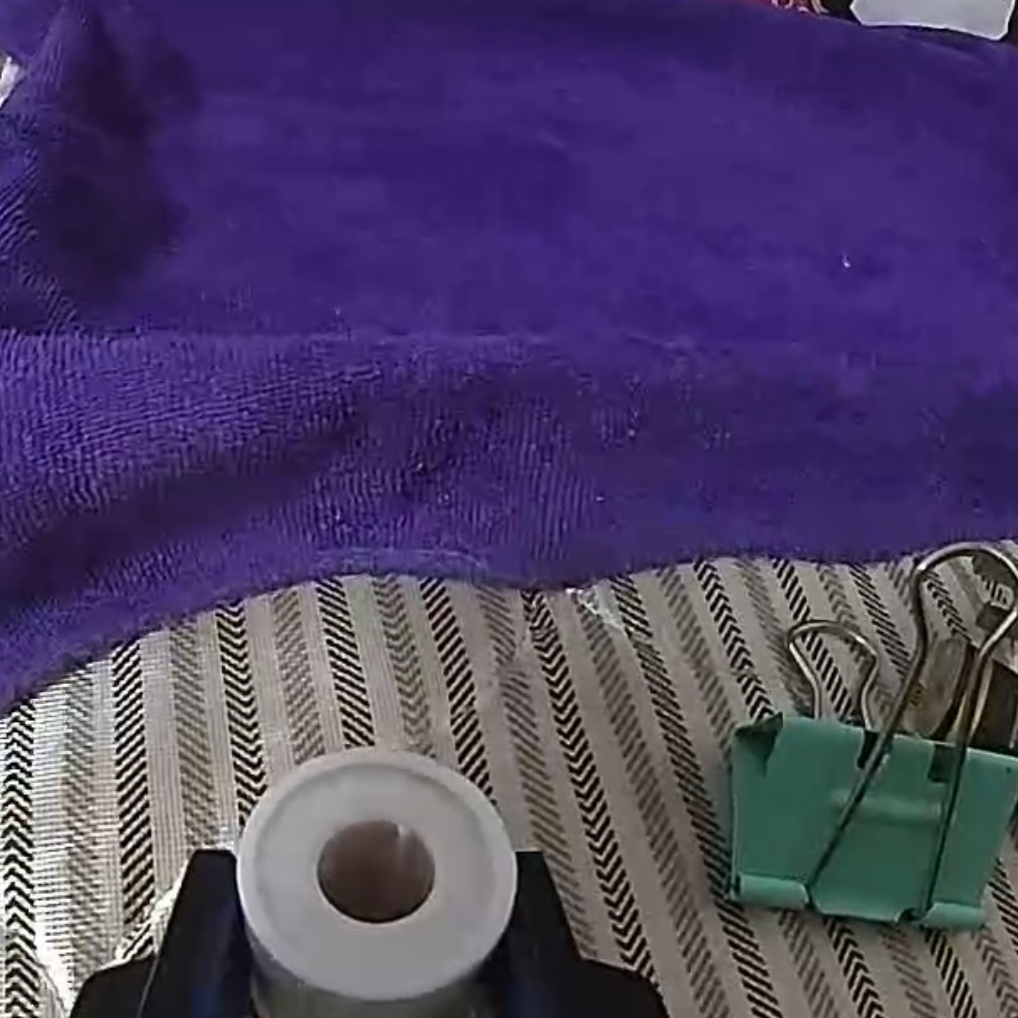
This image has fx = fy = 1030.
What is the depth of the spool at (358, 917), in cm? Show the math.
Physical span ≈ 2.6 cm
Opposite edges: (250, 934), (512, 894)
Span in the image = √((512 - 250)² + (934 - 894)²) = 265 px
Depth = focal length · physical span / span in the image = 1030 · 2.6 / 265 = 10.1 cm
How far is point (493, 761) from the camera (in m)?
0.143
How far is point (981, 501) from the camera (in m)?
0.167
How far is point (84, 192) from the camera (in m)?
0.179
